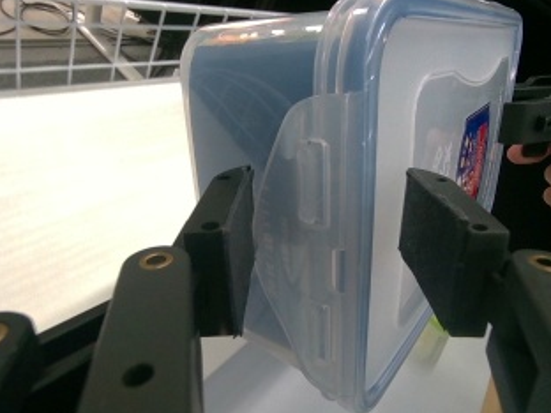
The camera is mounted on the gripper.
The spot at (317, 143) is at a depth of 114 millimeters.
The spot at (391, 120) appears at a camera distance of 120 millimeters.
Between the spot at (15, 288) and the spot at (505, 383), the one closer to the camera is the spot at (505, 383).
